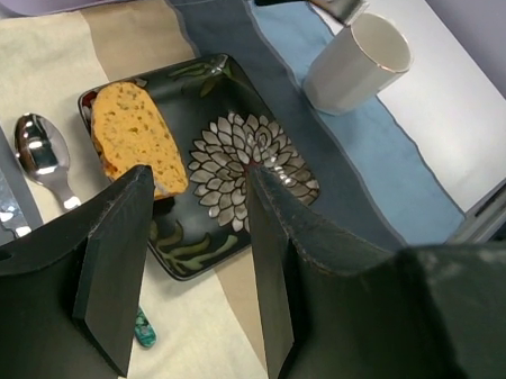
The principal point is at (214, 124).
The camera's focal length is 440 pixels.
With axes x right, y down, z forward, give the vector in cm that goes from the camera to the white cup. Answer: (15.4, -7.0, 44.5)
